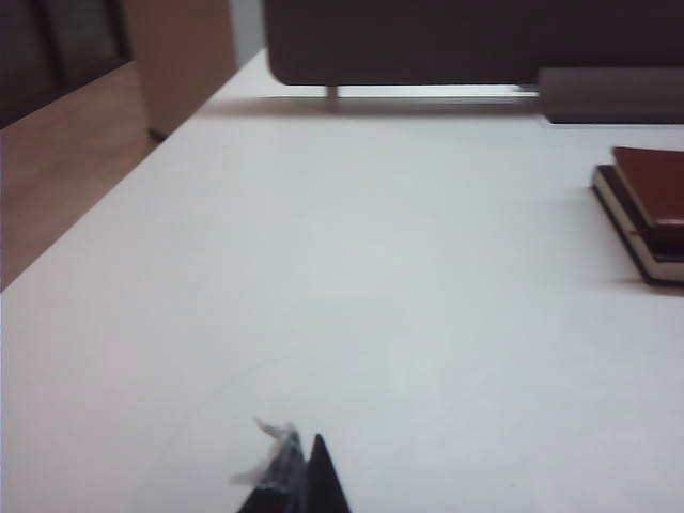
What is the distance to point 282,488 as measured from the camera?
8.0 centimetres

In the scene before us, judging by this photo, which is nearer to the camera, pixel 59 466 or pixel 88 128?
pixel 59 466

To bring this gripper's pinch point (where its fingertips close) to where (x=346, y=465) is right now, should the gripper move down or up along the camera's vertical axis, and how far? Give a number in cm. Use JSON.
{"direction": "down", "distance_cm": 6.6}

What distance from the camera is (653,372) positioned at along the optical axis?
28.9cm

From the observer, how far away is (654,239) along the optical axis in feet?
1.193

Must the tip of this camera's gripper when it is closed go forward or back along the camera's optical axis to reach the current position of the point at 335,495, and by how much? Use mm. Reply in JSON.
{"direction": "back", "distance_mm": 17}

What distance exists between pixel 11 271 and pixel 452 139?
70.91 inches

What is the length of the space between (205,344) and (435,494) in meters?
0.172

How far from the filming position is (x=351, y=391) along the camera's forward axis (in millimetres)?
282

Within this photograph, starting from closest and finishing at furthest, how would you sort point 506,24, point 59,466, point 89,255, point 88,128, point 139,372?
point 59,466
point 139,372
point 89,255
point 506,24
point 88,128

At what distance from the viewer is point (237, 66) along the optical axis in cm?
198.4

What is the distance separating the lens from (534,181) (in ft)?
1.700

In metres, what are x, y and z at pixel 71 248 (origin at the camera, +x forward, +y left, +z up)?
(0.428, 0.246, 0.008)

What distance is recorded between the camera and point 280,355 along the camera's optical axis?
309mm

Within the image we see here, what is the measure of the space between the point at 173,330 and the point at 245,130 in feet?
1.361

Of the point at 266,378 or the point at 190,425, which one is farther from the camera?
the point at 266,378

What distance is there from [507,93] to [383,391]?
2.202 ft

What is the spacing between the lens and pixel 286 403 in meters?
0.277

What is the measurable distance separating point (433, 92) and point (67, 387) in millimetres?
708

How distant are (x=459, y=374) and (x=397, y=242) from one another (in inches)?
6.16

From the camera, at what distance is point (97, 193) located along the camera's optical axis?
2.300 metres

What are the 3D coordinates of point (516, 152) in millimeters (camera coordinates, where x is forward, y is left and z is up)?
(588, -200, 128)

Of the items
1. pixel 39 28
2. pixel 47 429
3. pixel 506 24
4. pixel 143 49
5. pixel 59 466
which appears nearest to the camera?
pixel 59 466

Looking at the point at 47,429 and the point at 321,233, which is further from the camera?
the point at 321,233

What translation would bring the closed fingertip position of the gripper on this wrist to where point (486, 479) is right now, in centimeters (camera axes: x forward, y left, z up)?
(14.0, -7.4, -6.9)

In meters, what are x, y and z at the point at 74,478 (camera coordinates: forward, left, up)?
(0.242, 0.138, -0.110)

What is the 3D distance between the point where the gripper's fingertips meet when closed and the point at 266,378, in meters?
0.206
